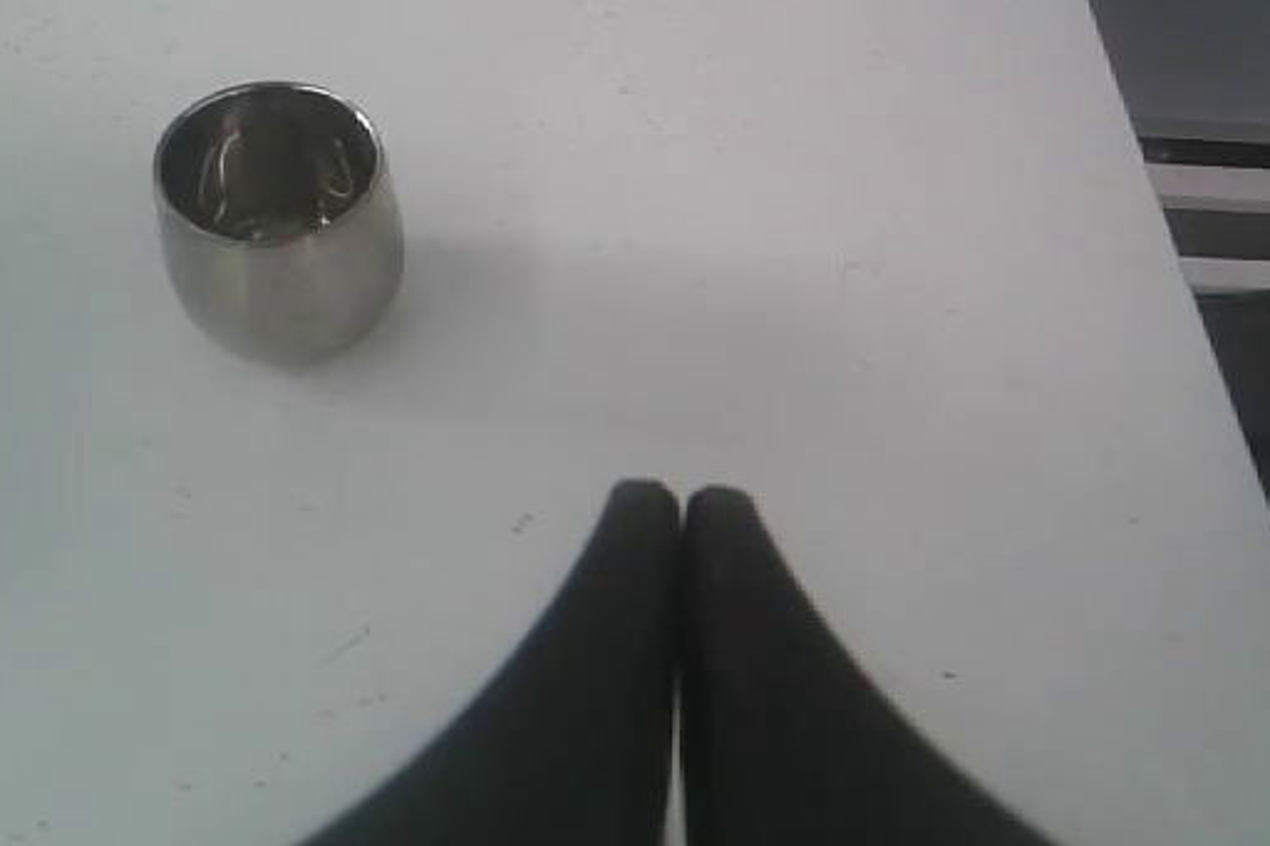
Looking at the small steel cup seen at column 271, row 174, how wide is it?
About 6.9 cm
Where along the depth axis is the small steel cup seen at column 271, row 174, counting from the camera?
About 41.4 cm
